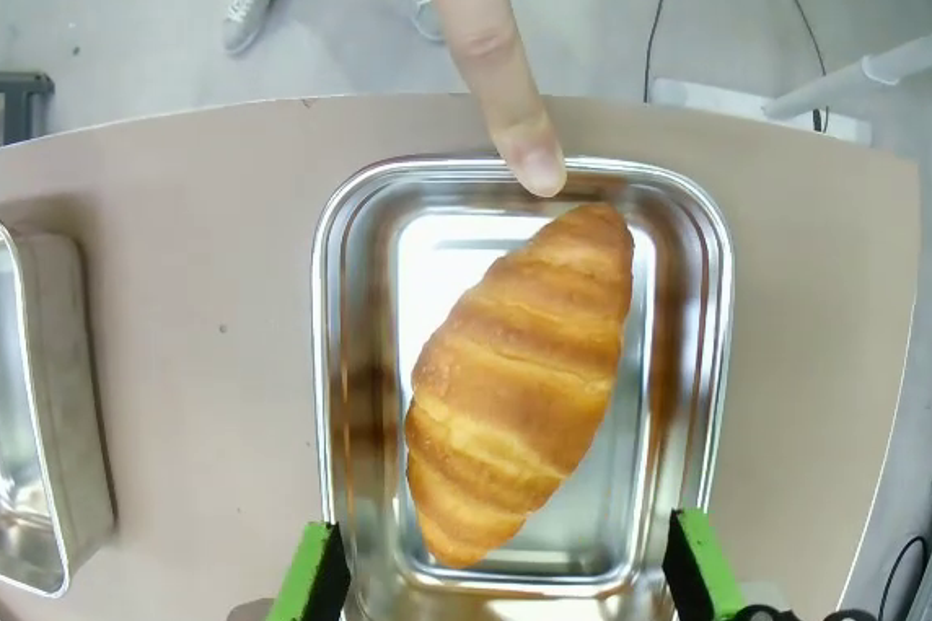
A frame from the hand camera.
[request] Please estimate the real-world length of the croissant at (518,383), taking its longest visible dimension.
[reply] It measures roughly 125 millimetres.
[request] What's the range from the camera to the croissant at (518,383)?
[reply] The camera is 184 millimetres from the croissant at (518,383).
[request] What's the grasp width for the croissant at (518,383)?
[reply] Just about 63 millimetres.
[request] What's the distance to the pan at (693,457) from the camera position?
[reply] That's 185 millimetres.
